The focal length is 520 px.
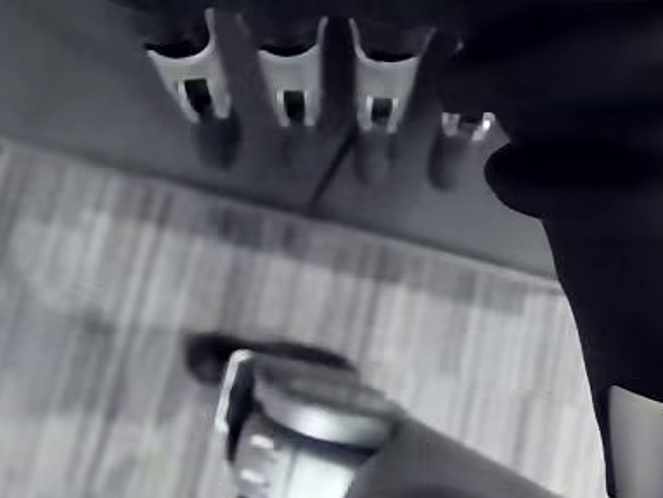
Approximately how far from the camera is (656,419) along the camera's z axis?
0.269ft

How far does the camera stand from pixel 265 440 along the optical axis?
0.955 ft

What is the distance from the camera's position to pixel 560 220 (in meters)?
0.08

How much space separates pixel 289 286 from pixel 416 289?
164 mm

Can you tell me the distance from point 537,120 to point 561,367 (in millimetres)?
710

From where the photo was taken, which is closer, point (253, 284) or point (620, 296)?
point (620, 296)

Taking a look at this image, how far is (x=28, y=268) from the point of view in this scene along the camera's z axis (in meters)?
0.60

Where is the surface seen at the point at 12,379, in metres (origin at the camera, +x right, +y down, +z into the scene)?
(-0.351, 0.145, 0.583)

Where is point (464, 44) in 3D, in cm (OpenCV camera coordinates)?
(1.9, -3.0, 7.7)

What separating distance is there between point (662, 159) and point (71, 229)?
639mm

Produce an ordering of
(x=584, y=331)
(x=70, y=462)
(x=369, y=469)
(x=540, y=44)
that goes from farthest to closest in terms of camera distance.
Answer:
(x=70, y=462)
(x=369, y=469)
(x=584, y=331)
(x=540, y=44)

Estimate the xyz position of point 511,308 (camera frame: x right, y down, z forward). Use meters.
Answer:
(0.242, 0.080, 0.694)

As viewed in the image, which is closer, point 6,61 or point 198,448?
point 6,61

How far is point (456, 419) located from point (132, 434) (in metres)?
0.40

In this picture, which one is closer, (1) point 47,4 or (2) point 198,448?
(1) point 47,4

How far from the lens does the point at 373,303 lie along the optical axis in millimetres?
660

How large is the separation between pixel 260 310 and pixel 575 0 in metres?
0.59

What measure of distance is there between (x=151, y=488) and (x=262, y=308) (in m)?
0.24

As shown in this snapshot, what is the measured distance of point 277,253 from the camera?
0.64 metres

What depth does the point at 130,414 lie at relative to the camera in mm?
599

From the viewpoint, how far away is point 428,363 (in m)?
0.67

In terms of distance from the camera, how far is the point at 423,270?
0.68 metres

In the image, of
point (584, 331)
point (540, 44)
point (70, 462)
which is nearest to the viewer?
point (540, 44)
